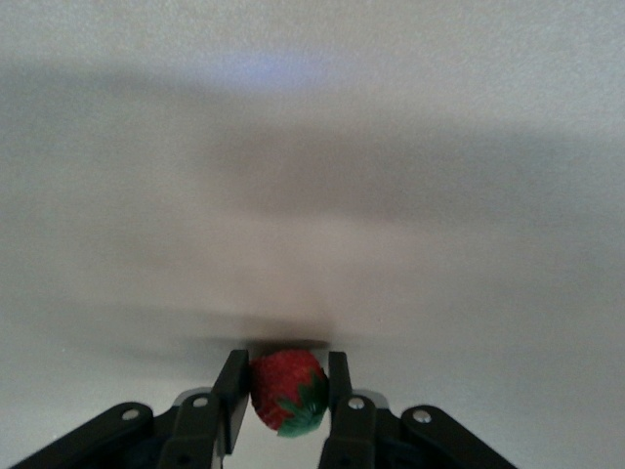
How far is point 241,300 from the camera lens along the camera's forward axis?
0.150m

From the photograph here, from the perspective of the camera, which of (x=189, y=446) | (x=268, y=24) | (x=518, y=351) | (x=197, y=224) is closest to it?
(x=189, y=446)

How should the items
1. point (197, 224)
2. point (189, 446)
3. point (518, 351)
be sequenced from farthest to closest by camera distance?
point (518, 351), point (197, 224), point (189, 446)

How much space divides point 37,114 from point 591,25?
0.578ft

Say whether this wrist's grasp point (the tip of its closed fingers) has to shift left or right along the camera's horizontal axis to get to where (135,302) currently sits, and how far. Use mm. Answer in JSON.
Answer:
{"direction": "left", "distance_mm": 60}

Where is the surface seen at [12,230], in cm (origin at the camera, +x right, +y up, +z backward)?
(-11.0, 0.2, -13.6)

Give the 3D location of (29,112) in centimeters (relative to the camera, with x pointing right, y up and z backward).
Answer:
(-9.2, 4.0, -12.1)

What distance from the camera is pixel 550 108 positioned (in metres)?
0.124

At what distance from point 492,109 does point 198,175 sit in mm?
101

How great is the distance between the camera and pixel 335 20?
4.44 inches

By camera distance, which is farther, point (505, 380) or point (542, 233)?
point (505, 380)

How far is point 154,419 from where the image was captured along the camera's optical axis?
0.382 feet

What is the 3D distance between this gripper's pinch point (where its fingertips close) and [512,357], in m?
0.097

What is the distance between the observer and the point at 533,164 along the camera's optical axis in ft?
0.431

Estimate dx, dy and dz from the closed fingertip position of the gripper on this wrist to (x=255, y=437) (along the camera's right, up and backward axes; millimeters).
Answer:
(-18, -36, -15)

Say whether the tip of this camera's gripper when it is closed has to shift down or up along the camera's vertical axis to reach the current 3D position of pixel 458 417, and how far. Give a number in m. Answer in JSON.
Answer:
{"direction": "down", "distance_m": 0.026}

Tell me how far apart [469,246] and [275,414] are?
96 mm

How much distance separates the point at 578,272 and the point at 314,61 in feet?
0.423

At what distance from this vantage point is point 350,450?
89 mm

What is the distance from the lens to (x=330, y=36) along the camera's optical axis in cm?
11.5

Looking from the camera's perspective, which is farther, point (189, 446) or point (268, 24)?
point (268, 24)

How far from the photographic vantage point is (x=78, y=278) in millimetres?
144

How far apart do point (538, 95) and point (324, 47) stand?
7.1 centimetres

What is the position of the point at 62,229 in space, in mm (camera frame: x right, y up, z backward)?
(-92, 3, -136)

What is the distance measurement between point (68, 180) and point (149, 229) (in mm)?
31

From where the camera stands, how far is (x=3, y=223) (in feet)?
0.442

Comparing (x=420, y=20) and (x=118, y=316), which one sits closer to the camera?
(x=420, y=20)
